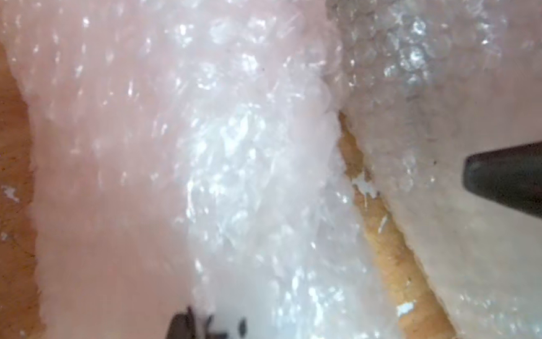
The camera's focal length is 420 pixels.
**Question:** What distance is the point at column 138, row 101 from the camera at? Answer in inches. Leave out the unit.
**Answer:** 3.8

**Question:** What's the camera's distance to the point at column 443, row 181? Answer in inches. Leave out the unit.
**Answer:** 7.4

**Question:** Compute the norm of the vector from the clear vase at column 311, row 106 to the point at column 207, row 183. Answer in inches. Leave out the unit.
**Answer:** Clear vase not visible.

